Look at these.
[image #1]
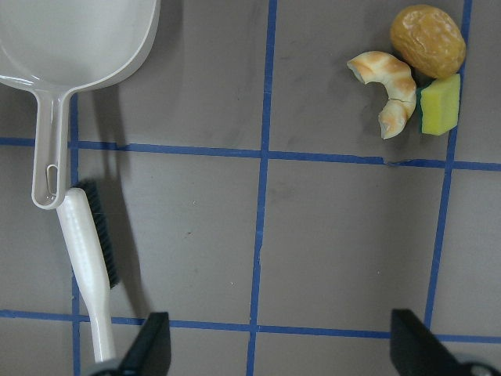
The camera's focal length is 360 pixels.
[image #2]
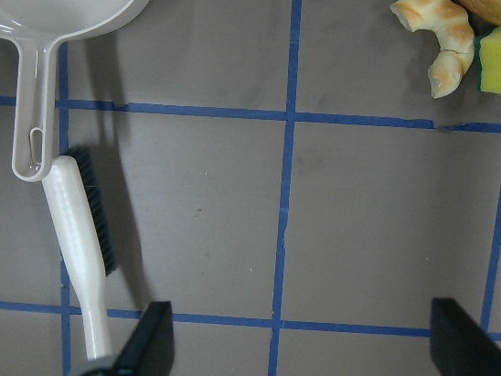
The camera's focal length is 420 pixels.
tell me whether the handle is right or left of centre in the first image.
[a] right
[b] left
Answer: b
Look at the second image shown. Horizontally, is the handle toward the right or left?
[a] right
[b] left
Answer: b
